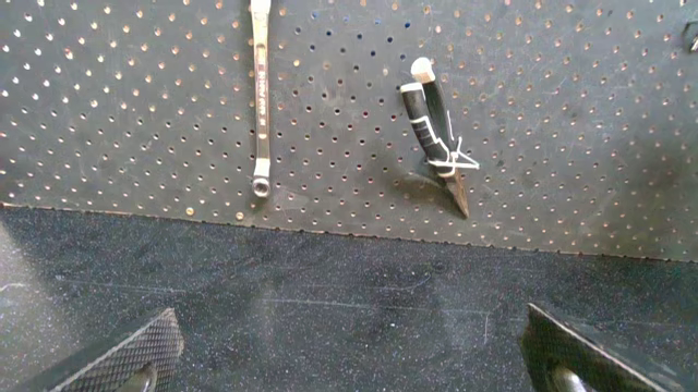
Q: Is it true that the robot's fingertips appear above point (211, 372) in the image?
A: Yes.
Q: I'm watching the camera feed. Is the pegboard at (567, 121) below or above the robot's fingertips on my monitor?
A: Above.
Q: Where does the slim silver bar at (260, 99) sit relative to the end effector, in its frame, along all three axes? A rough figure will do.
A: 87 mm left / 12 mm up / 239 mm forward.
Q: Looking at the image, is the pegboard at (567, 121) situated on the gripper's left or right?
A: Right.
